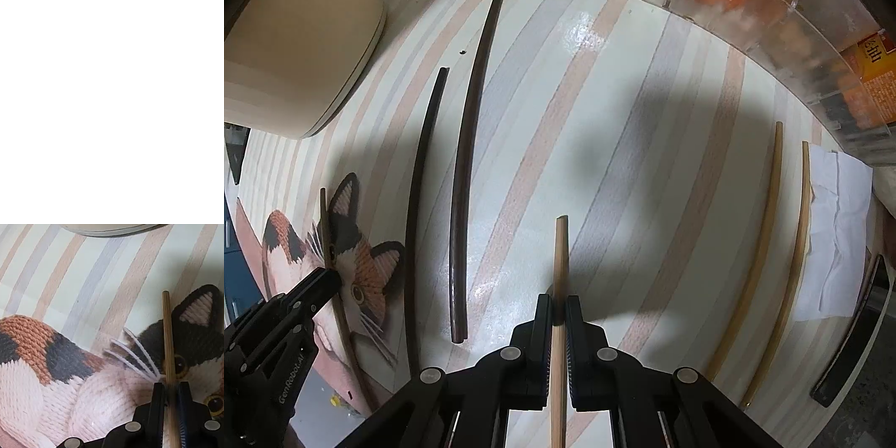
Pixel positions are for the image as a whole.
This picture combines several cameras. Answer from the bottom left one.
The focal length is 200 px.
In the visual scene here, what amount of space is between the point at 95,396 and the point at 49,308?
0.250 ft

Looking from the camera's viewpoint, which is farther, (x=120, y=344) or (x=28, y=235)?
(x=28, y=235)

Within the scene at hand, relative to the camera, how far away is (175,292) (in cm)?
12.8

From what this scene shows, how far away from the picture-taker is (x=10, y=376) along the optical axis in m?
0.157

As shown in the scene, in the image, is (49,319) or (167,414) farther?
(49,319)

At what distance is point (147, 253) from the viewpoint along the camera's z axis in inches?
5.38

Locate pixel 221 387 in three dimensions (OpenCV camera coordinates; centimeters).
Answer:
(7.0, 3.5, 11.2)

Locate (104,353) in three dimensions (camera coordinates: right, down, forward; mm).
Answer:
(-5, 12, 136)

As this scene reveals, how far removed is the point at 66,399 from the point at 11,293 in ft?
0.360

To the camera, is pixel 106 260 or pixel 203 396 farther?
pixel 106 260

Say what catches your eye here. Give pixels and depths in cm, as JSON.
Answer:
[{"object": "light wooden chopstick", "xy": [168, 336], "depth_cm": 12.2}, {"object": "striped mat", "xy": [89, 272], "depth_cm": 14.7}]

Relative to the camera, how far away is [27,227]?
17.8 cm

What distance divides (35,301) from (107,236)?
0.262ft

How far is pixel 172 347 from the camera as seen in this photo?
121 millimetres

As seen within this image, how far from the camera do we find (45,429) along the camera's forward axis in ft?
0.468

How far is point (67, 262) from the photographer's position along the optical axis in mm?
154

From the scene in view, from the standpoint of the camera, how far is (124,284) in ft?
0.454

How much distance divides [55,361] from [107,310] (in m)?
0.055
